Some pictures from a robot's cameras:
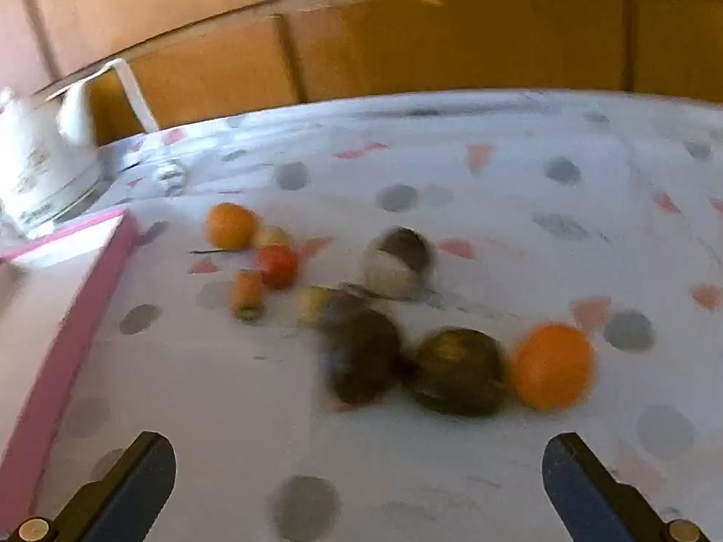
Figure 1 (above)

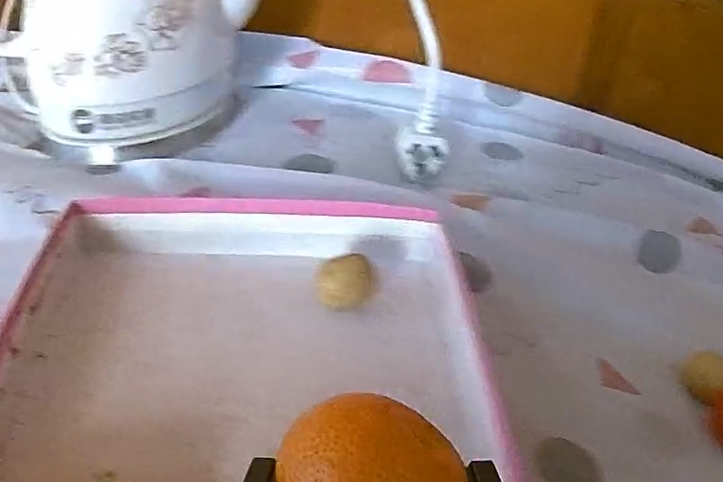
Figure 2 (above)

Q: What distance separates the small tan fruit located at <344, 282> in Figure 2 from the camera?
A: 25.2 centimetres
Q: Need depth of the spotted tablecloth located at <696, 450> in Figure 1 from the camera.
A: 15.1 centimetres
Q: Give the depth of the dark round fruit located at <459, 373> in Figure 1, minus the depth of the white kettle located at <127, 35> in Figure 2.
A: -10.6 centimetres
